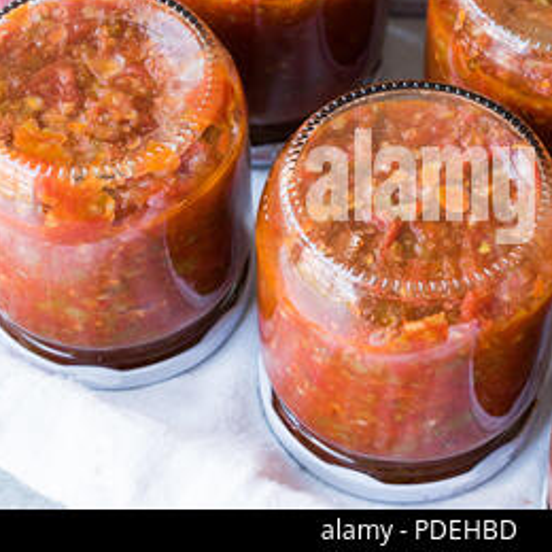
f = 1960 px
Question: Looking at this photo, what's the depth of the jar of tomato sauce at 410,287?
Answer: 0.462 meters.

